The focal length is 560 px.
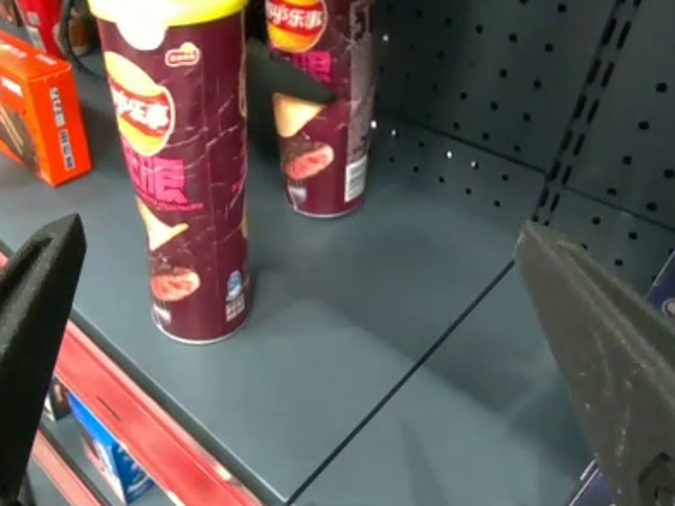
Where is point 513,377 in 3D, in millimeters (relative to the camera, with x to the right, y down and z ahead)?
(101, 73, 346)

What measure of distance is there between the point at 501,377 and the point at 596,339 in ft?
0.843

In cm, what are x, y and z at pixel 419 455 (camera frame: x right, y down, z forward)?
(4.2, 10.7, 30.5)

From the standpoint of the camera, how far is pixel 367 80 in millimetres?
399

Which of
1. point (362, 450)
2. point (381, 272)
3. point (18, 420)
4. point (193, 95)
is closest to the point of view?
point (18, 420)

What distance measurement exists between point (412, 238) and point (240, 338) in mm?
156

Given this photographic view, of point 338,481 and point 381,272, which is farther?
point 381,272

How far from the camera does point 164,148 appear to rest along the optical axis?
26.5 cm

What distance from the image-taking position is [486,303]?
0.389 meters

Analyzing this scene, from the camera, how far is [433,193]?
474 millimetres

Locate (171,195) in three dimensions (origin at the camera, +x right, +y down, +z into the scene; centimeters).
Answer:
(-8.6, -3.0, 28.2)

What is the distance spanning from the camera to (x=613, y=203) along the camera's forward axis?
1.338ft

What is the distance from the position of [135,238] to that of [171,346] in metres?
0.108

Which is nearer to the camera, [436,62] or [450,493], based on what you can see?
[450,493]

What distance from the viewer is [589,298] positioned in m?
0.103

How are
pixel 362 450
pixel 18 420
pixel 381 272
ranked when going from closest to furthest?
pixel 18 420 < pixel 362 450 < pixel 381 272

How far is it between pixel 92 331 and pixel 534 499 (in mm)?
273

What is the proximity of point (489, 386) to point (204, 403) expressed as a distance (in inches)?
6.53

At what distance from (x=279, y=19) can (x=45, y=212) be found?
9.27 inches

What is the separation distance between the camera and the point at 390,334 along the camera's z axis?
363 millimetres

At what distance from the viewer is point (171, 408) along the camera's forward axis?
1.053ft

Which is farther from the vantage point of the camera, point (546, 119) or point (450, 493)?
point (546, 119)

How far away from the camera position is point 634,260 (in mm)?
417
